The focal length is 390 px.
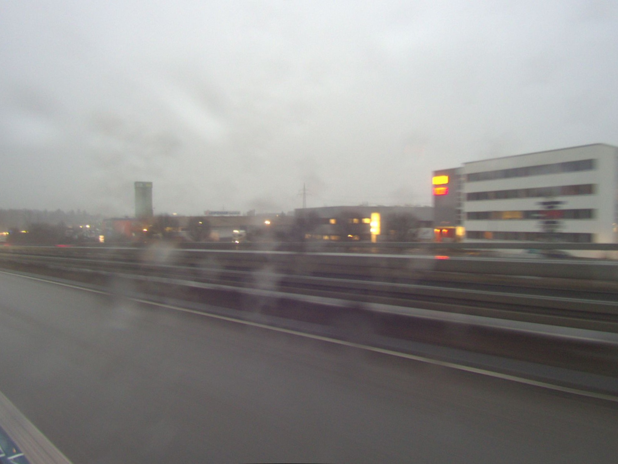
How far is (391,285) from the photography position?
19.9ft

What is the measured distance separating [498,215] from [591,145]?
15.8 m

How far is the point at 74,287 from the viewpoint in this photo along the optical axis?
11685 millimetres

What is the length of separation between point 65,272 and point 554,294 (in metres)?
17.2

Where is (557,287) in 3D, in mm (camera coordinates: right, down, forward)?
(3325, 724, 5353)

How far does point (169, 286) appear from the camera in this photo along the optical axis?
10.3 m

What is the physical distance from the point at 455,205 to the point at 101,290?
75.4 metres

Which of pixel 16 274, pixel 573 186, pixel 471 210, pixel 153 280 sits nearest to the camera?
pixel 153 280

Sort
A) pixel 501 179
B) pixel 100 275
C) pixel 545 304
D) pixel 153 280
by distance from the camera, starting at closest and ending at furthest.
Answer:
pixel 545 304, pixel 153 280, pixel 100 275, pixel 501 179

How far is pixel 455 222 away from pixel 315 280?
2998 inches

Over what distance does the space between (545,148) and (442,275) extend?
64011mm

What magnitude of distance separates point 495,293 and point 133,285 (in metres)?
9.40

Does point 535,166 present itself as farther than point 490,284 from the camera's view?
Yes

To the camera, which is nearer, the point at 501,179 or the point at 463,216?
the point at 501,179

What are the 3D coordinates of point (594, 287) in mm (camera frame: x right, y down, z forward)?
(3603, 689, 5066)

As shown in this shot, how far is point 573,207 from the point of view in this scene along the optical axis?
186ft

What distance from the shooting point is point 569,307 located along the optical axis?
4.62 m

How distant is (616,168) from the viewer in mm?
56838

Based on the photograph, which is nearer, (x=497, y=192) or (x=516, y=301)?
(x=516, y=301)

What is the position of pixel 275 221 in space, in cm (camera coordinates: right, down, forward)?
(-374, -113, 4215)

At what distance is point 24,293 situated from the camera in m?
10.4

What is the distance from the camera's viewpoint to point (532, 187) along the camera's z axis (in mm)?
61050

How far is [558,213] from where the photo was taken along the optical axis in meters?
42.4
